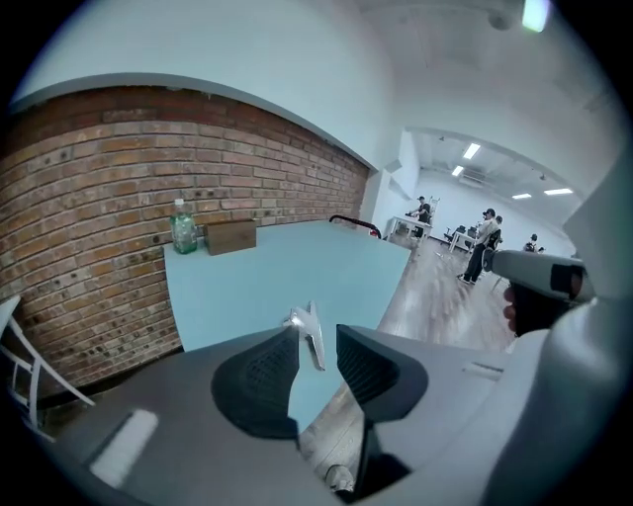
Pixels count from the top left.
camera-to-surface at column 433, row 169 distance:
401.4 centimetres
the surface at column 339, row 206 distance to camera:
149.0 centimetres
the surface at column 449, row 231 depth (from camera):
423.3 centimetres
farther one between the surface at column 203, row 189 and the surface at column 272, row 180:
the surface at column 272, row 180
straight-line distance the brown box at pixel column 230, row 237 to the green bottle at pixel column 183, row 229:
17.2 centimetres
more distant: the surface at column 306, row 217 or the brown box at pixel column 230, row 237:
the surface at column 306, row 217
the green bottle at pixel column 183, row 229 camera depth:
41.1 centimetres
